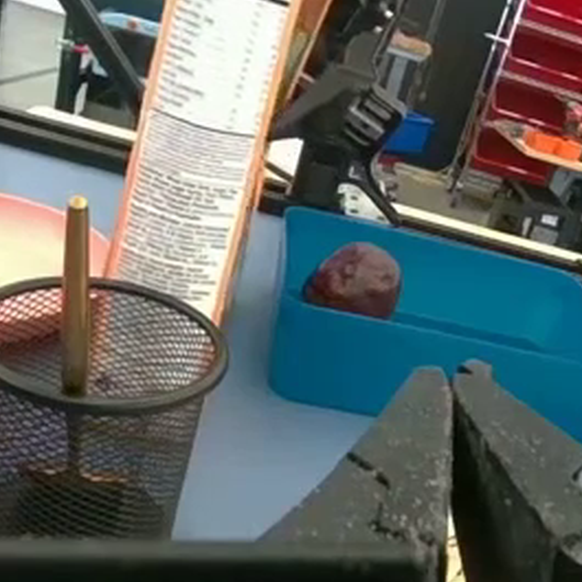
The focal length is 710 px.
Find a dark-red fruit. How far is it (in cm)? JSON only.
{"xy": [359, 284], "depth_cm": 51.9}
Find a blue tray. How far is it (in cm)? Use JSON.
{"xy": [457, 343], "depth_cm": 42.5}
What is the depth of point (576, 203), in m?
3.16
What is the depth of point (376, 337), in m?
0.42
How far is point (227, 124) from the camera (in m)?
0.29
